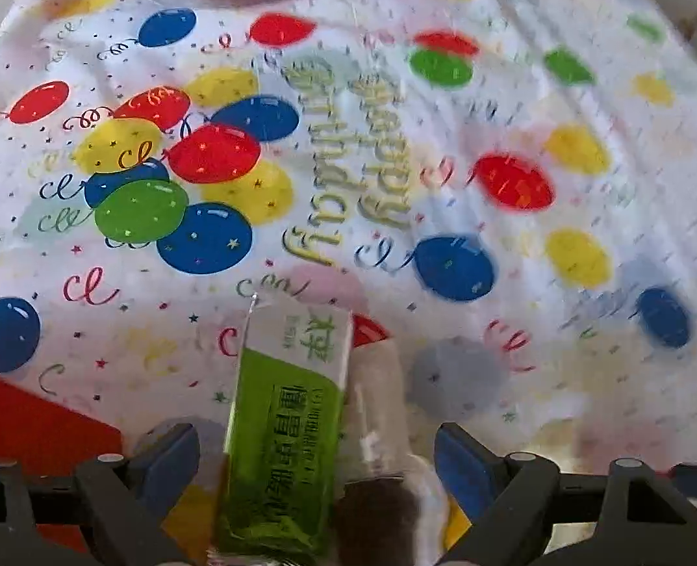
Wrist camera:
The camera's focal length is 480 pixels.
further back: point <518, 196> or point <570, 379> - point <518, 196>
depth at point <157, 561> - 5.6 centimeters
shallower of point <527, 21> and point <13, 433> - point <13, 433>
